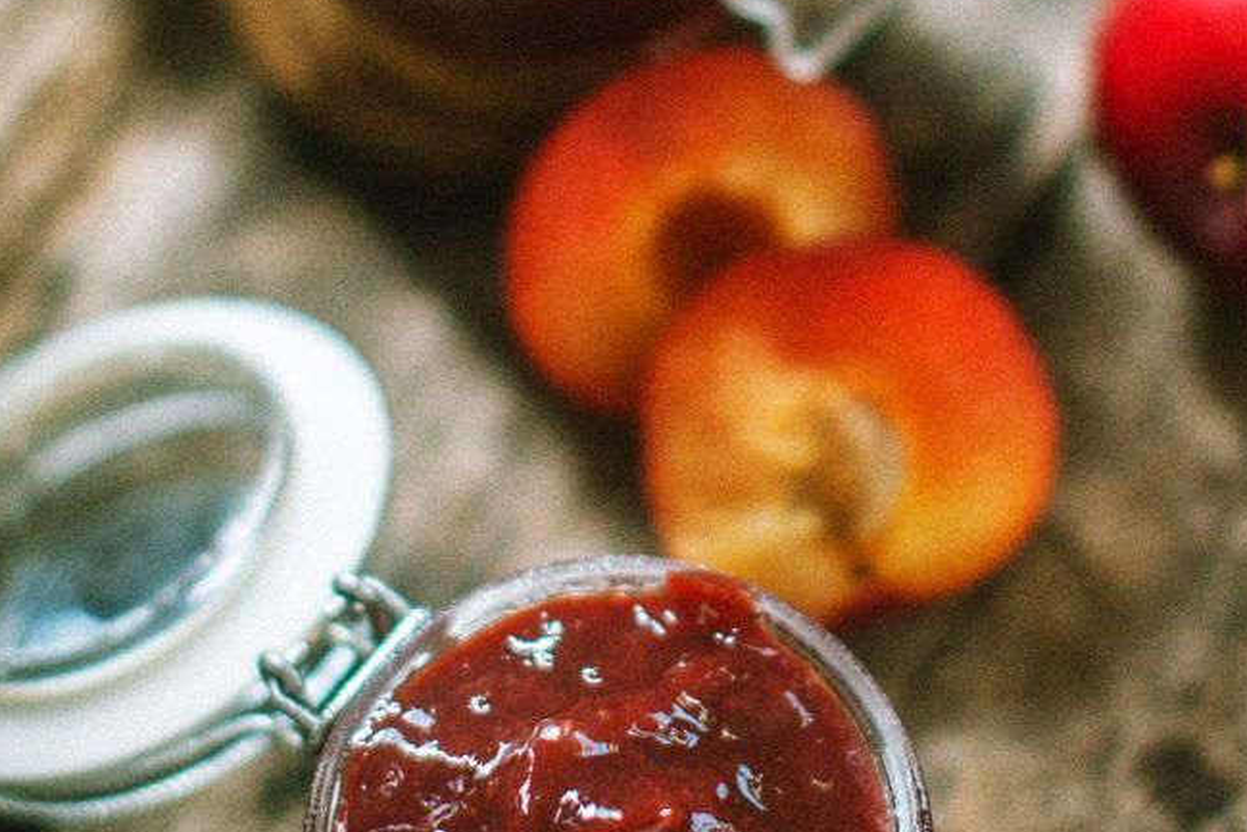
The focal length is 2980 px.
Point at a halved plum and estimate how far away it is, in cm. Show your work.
Location: (850, 427)
Opposite edges: (640, 427), (1057, 427)
Span in pixels = 1057 - 640 = 417 px
Real span ≈ 4.9 cm
Depth = focal length * real span / span in pixels = 2980 * 4.9 / 417 = 35.0 cm
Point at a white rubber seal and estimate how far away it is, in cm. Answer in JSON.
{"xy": [187, 650], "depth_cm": 32.1}
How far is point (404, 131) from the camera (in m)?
0.393
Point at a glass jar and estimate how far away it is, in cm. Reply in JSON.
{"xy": [250, 629], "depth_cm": 32.2}
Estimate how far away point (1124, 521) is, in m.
0.369
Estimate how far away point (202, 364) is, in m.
0.353
